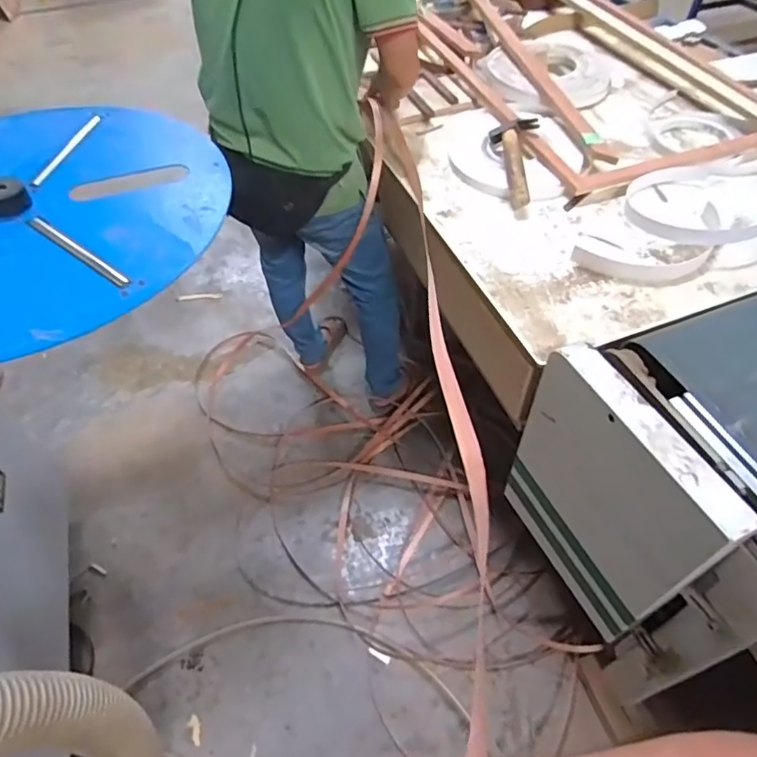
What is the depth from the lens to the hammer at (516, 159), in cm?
113.7
